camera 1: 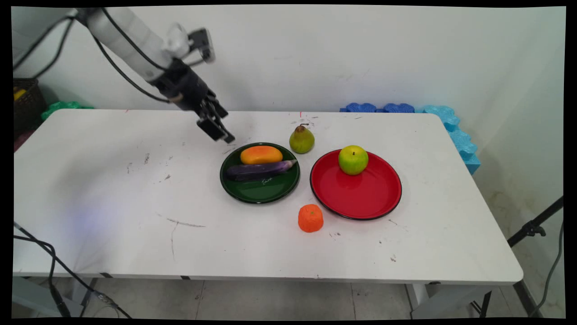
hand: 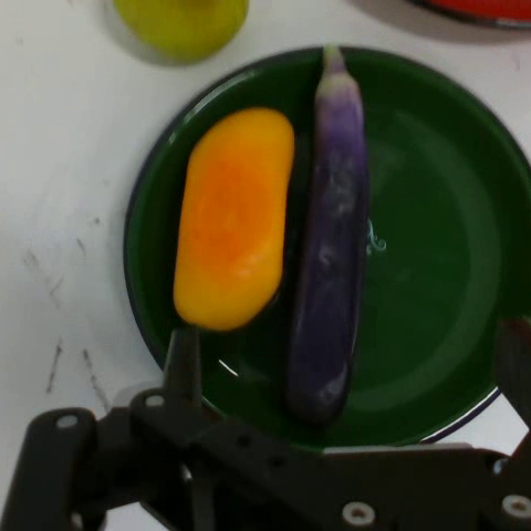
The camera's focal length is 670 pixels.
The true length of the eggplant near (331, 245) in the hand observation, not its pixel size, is 17.9 centimetres.
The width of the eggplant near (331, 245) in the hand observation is 3.0 centimetres.
